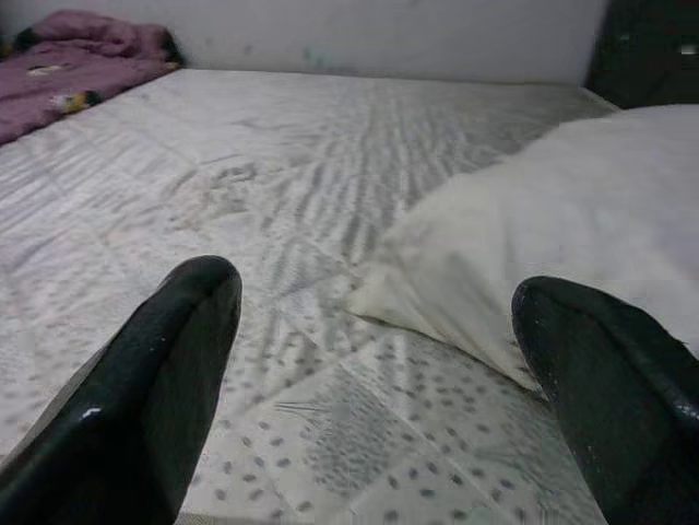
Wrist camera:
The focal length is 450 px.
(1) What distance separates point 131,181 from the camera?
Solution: The camera is 67.9 cm from point 131,181.
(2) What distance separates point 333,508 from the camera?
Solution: The camera is 27.5 cm from point 333,508.
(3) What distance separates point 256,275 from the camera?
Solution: The camera is 48.2 cm from point 256,275.
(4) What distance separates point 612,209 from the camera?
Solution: The camera is 31.3 cm from point 612,209.
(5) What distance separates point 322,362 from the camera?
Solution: The camera is 37.7 cm from point 322,362.
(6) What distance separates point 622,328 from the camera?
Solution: The camera is 7.1 cm from point 622,328.
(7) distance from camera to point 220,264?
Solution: About 9.4 cm.
